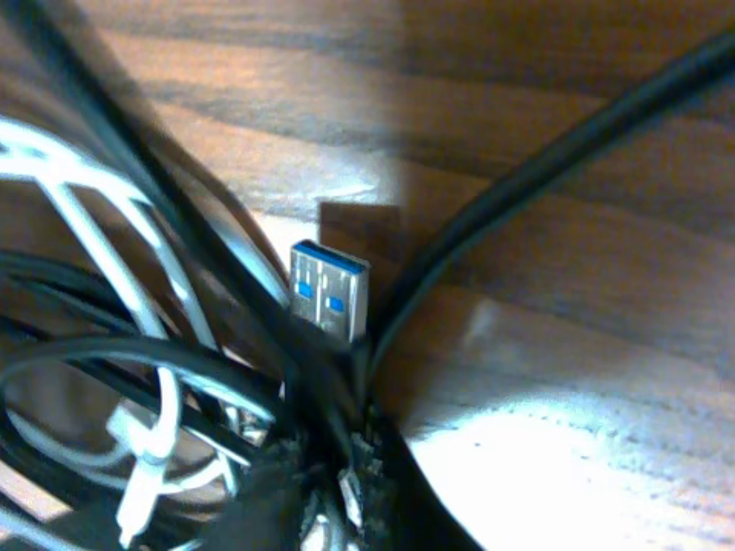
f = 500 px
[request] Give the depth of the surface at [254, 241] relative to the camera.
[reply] around 0.083 meters
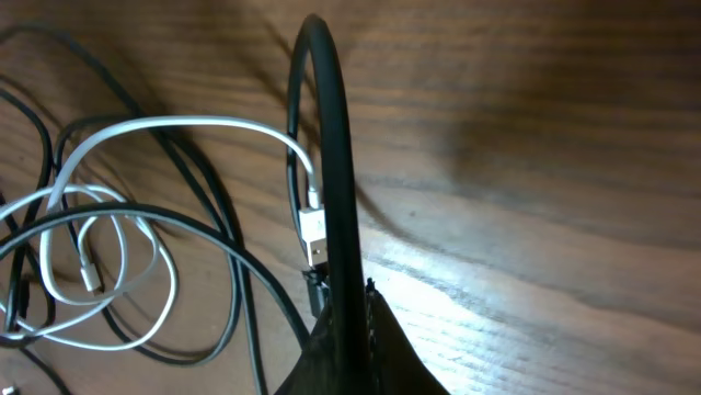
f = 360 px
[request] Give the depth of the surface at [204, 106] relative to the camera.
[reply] around 0.174 meters
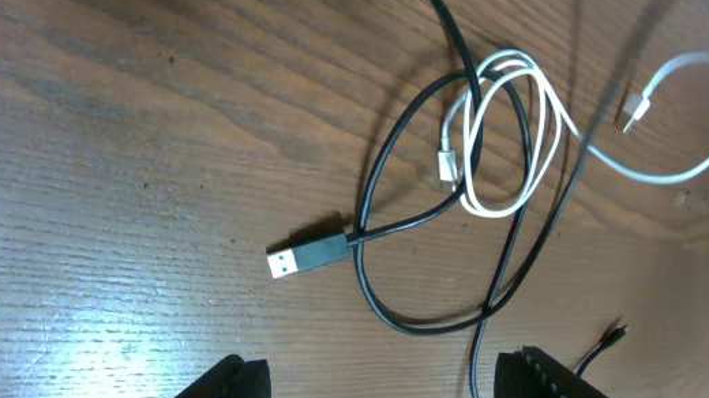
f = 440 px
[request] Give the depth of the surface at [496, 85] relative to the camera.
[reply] around 0.253 meters
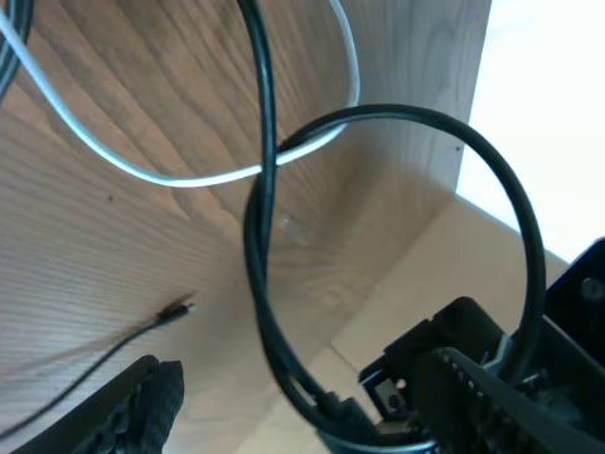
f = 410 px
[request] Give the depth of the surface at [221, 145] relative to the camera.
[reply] around 0.246 meters
